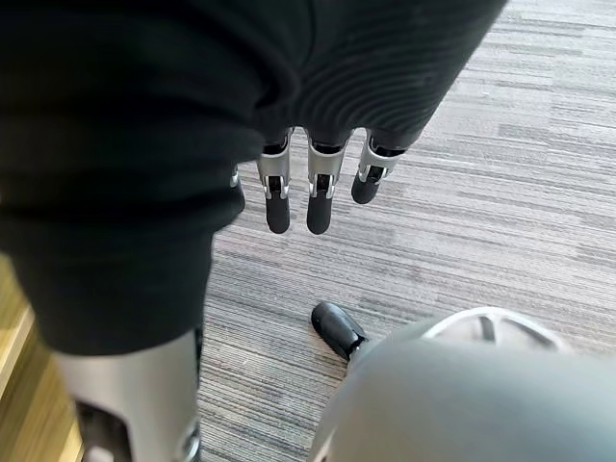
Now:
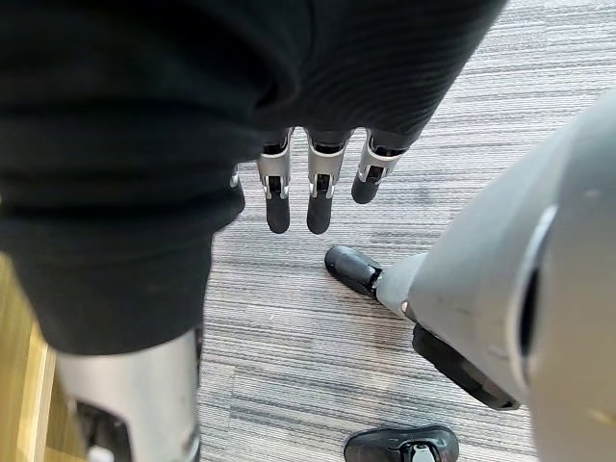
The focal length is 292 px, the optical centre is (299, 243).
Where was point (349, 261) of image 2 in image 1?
[335, 321]
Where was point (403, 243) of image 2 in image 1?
[389, 314]
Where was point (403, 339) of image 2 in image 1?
hidden
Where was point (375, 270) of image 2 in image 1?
[358, 338]
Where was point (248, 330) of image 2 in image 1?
[218, 371]
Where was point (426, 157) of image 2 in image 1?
[423, 238]
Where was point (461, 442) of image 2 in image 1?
out of view
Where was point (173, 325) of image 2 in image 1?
on the gripper
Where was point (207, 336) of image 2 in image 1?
hidden
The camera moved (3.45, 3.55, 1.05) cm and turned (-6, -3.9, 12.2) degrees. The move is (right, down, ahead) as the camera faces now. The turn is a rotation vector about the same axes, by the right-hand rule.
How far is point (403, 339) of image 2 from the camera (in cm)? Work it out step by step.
Same point in image 1: hidden, so can't triangulate
Depth ≈ 52.2 cm
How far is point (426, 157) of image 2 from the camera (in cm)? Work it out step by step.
Same point in image 1: (423, 238)
Lens distortion: small
With the camera's turn undone = (423, 238) rotated by (6, 3.9, -12.2) degrees = (441, 177)
Parallax in y = 177 - 157 = 20 px
Pixels from centre = 177 - 243 = -66 px
Depth = (focal length * move down - pixels from centre * move ahead) / parallax = (292 * 3.55 - (-66) * 1.05) / 20 = (1036.6 - (-69.3)) / 20 = 1105.9 / 20 = 55.3 cm
